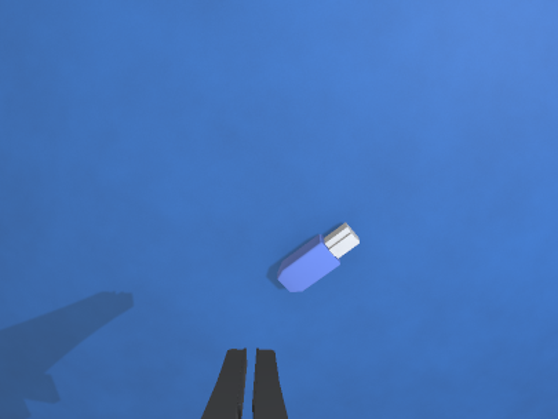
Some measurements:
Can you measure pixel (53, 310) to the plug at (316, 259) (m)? 0.179
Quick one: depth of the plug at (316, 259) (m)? 0.234
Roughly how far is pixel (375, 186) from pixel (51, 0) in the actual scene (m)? 0.199
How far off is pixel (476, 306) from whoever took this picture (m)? 0.257
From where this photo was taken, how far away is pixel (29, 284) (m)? 0.261
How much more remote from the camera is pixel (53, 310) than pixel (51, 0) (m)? 0.072
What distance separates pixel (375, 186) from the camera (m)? 0.231
